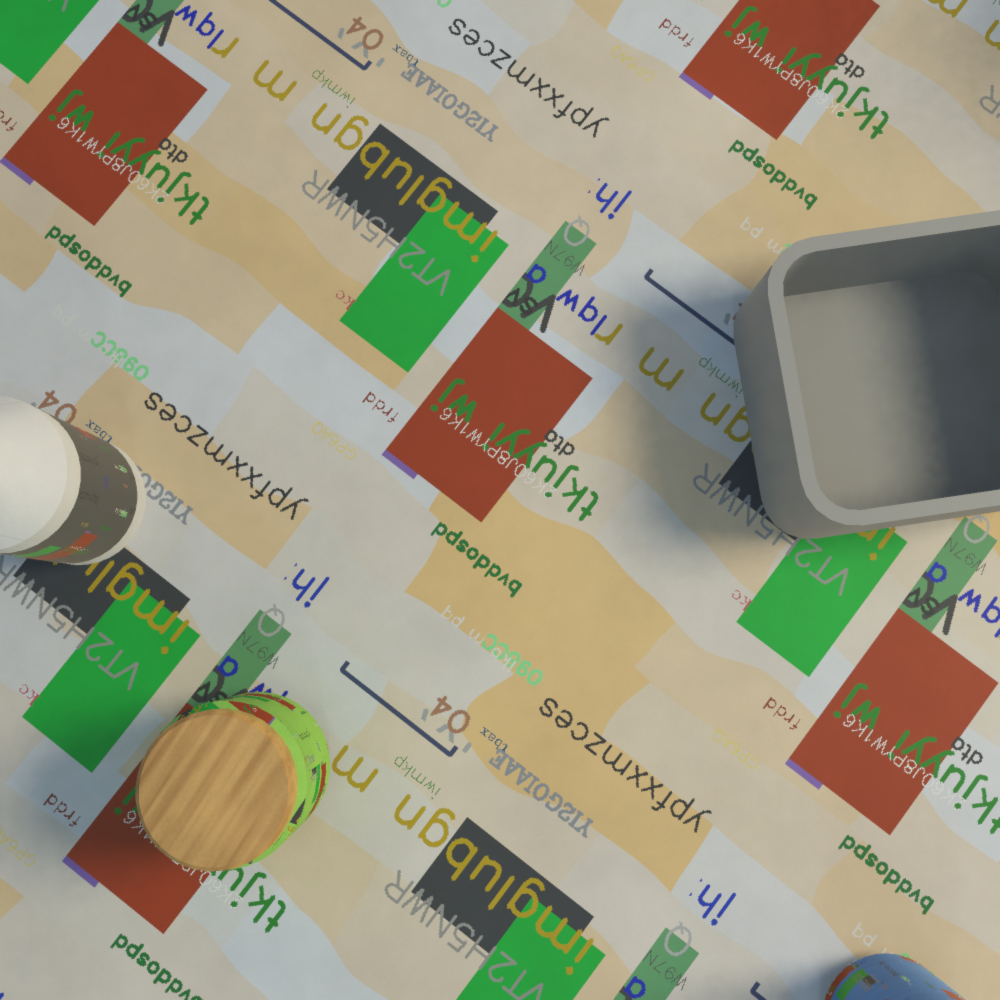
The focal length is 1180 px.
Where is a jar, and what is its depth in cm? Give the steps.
Pixel: (232, 780)
Opposite edges: (173, 720), (289, 836)
Span in the image = √((289 - 173)² + (836 - 720)²) = 164 px
Actual span ≈ 7.4 cm
Distance = focal length · actual span / span in the image = 1180 · 7.4 / 164 = 53.2 cm
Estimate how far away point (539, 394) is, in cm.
63.6
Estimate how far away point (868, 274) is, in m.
0.618
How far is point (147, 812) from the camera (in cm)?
51.3
